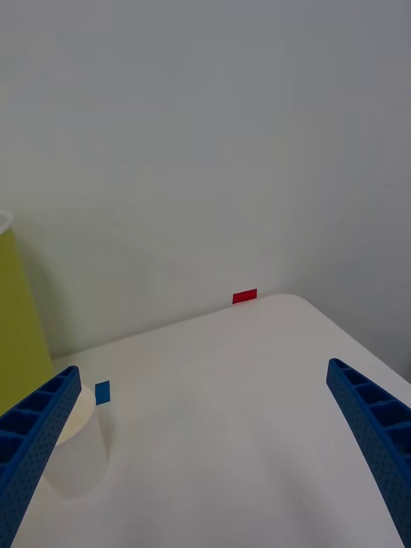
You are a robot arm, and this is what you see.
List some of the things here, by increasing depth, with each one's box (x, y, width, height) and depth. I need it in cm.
white cup: [43, 385, 65, 112], 28.2 cm
blue tape piece: [95, 381, 15, 24], 42.3 cm
red tape piece: [232, 289, 25, 16], 56.2 cm

